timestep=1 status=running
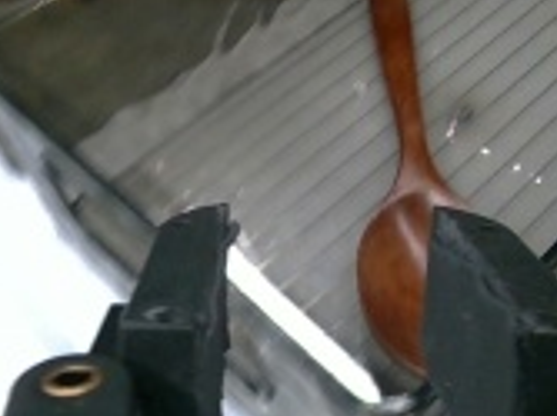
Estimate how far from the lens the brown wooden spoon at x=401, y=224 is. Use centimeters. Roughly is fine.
about 21 centimeters
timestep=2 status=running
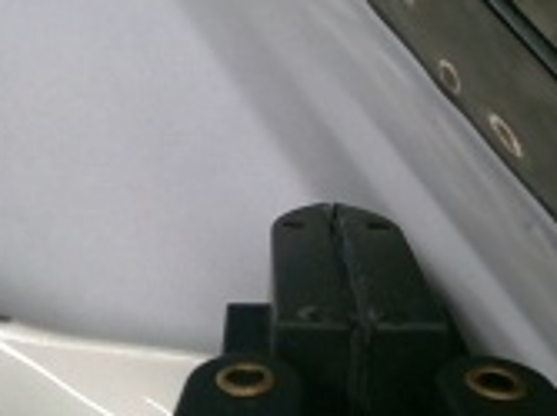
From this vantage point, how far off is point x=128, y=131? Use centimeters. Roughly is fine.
about 13 centimeters
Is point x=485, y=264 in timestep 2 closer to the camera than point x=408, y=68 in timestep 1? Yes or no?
yes
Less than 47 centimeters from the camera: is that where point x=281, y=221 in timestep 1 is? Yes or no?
yes
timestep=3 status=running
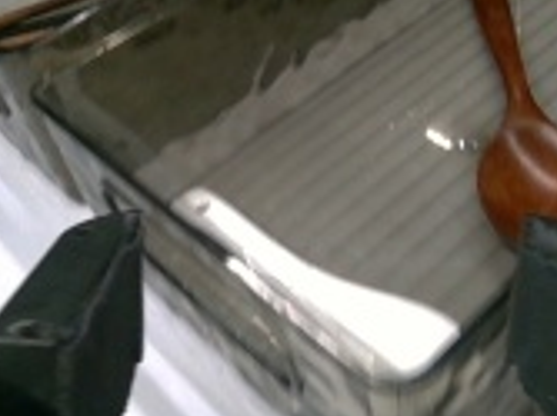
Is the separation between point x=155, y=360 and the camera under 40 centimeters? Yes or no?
yes
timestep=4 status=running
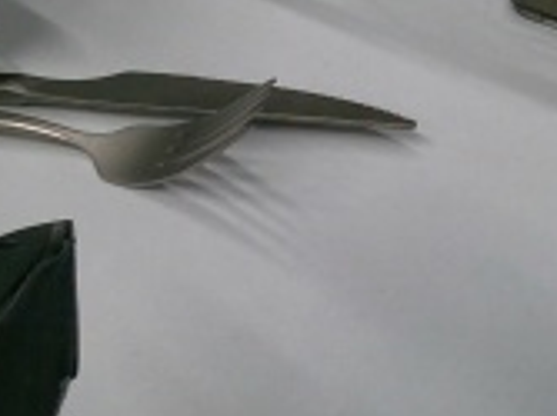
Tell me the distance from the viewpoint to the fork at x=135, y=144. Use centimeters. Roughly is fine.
about 20 centimeters
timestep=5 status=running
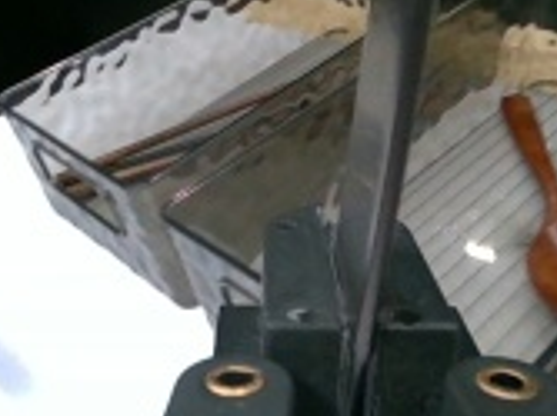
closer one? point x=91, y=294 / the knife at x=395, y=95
the knife at x=395, y=95
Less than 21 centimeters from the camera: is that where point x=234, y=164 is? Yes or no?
no
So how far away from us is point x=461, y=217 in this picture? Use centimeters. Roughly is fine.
about 35 centimeters
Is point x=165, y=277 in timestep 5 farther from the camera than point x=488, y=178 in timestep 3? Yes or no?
yes
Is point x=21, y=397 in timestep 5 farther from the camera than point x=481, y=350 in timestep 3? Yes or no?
yes
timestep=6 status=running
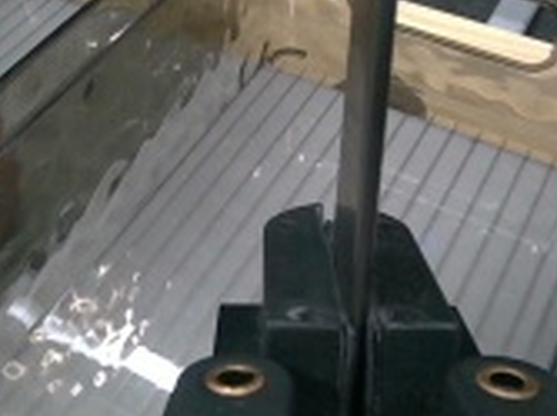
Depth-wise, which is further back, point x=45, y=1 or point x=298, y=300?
point x=45, y=1
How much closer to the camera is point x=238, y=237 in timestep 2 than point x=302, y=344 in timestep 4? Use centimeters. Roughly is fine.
3 centimeters
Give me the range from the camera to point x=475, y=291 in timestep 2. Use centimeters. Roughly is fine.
about 12 centimeters
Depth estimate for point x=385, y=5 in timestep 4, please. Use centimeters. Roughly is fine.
about 23 centimeters
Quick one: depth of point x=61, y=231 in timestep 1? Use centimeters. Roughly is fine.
about 25 centimeters
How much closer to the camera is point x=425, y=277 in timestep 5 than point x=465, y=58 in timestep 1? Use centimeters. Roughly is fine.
19 centimeters
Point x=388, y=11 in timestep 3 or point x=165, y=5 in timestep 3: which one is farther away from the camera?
point x=388, y=11 in timestep 3
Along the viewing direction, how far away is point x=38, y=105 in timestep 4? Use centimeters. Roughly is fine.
about 22 centimeters
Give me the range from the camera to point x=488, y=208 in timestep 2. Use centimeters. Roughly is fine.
about 12 centimeters
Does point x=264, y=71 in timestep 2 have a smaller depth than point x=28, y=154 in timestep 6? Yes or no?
yes
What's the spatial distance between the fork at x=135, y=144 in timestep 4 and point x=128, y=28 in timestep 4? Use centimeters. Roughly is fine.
about 6 centimeters
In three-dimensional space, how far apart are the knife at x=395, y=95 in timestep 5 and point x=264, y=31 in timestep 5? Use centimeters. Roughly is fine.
about 45 centimeters
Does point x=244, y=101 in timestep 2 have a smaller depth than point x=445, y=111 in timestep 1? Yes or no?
yes
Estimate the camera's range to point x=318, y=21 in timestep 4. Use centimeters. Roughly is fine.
about 23 centimeters
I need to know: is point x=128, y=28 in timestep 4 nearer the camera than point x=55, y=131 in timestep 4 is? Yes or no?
no
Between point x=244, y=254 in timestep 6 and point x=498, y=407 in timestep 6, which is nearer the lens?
point x=498, y=407 in timestep 6
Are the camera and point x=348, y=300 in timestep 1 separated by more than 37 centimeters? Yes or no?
no
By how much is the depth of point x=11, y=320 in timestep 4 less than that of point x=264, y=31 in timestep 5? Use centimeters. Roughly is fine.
44 centimeters
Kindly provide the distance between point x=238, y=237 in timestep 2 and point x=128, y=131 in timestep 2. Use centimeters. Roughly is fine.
about 3 centimeters
